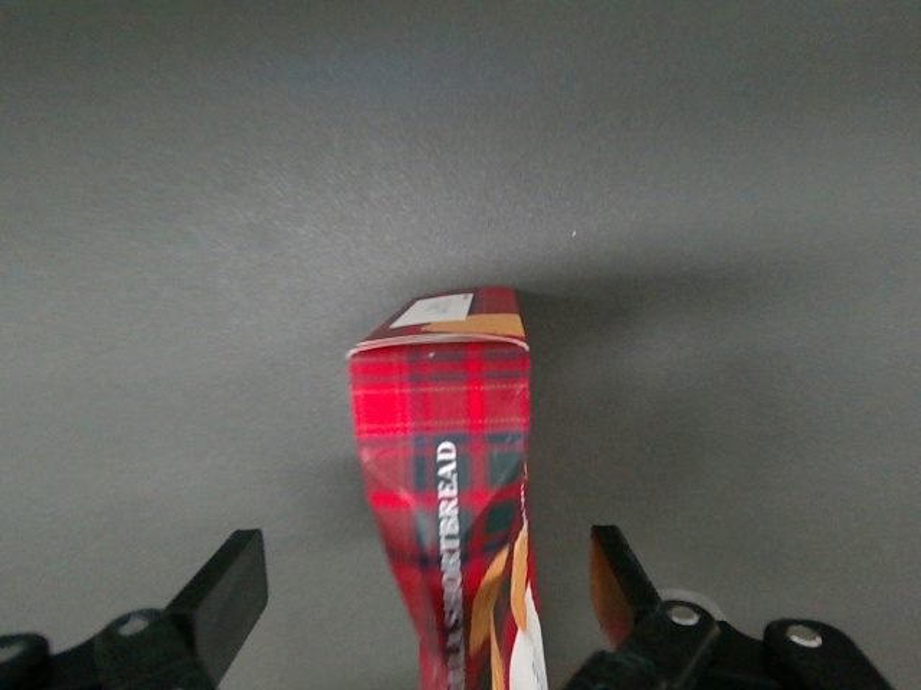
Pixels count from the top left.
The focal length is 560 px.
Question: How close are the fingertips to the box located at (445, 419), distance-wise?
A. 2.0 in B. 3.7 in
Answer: A. 2.0 in

